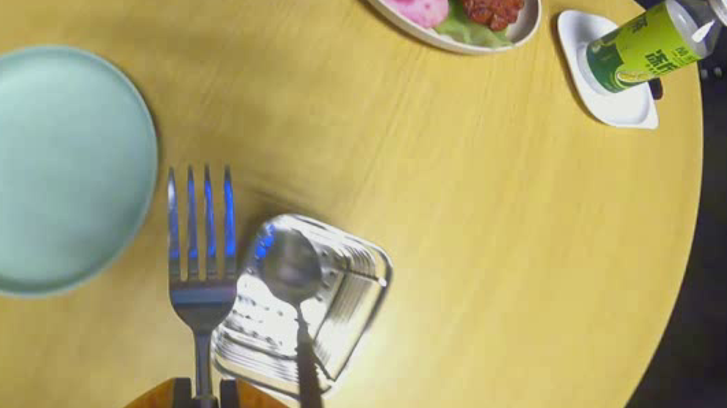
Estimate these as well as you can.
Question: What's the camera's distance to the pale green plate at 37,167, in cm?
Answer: 27 cm.

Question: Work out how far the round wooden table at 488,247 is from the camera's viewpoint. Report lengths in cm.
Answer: 36 cm.

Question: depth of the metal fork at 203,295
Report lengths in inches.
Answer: 6 in.

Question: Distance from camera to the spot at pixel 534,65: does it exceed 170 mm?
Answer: Yes.

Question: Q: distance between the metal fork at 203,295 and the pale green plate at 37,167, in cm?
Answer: 24 cm.

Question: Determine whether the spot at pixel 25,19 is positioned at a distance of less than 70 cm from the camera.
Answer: Yes.

